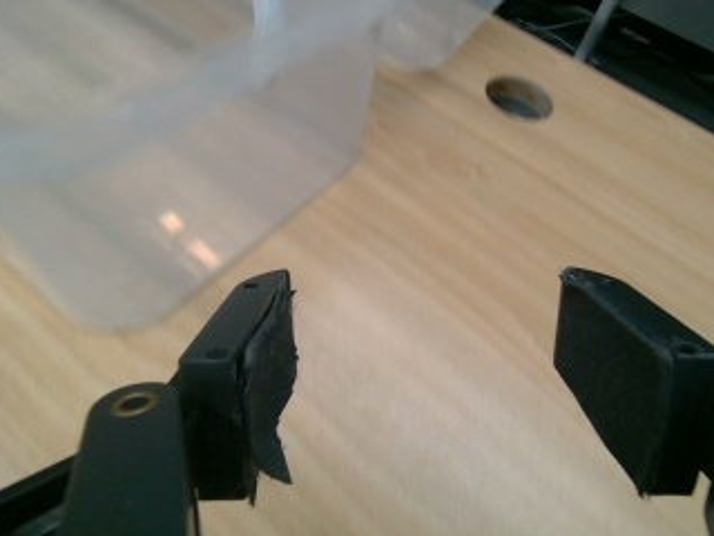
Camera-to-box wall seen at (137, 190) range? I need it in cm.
15.8 cm
